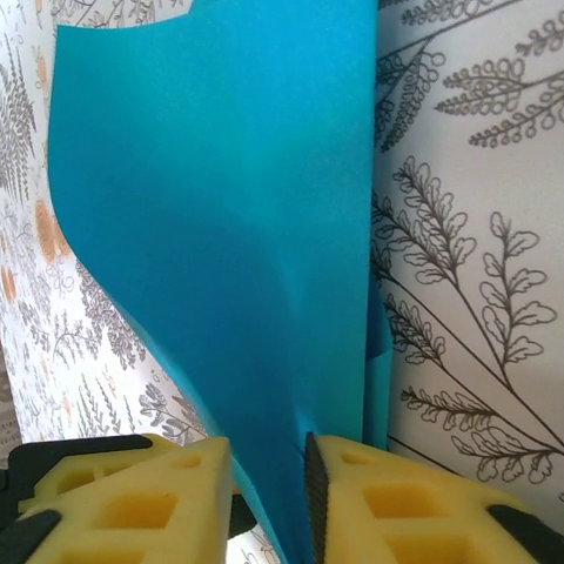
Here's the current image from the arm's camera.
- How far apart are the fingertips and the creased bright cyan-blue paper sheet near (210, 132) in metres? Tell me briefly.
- Estimated at 0.070 metres.
